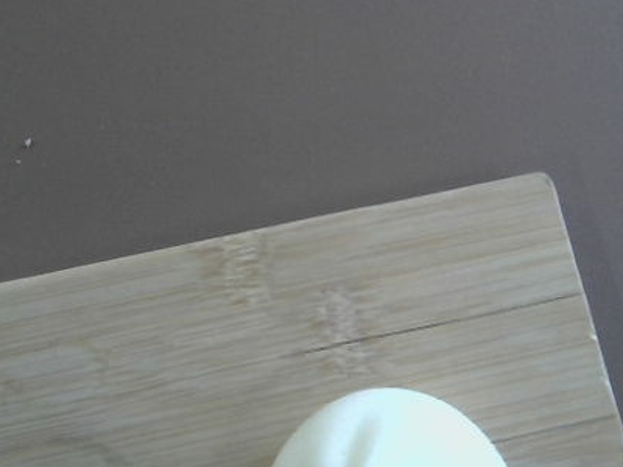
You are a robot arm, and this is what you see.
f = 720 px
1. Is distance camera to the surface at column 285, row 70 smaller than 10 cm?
no
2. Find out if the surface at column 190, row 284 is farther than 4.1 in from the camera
yes
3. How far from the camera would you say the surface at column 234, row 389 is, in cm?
Estimated at 18.3 cm.
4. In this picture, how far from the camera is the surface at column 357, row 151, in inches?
Somewhere near 8.4 in.
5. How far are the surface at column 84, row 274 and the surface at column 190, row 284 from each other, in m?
The distance is about 0.028 m.
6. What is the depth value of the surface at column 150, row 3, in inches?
Maybe 8.8 in.
